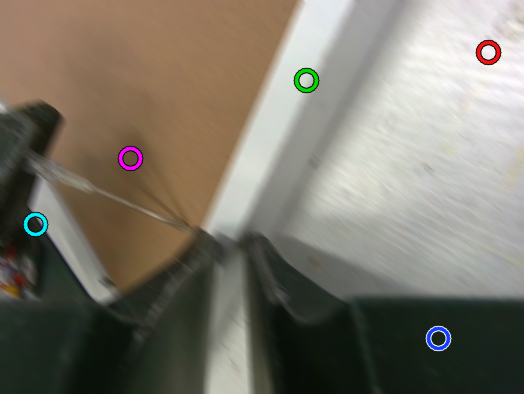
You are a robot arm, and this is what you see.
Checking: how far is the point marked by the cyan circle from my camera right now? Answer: 0.366 meters.
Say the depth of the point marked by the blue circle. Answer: 0.032 meters.
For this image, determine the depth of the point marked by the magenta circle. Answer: 0.204 meters.
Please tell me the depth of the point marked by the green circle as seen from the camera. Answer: 0.116 meters.
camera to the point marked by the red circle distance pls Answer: 0.105 meters.
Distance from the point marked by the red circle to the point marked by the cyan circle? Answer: 0.411 meters.
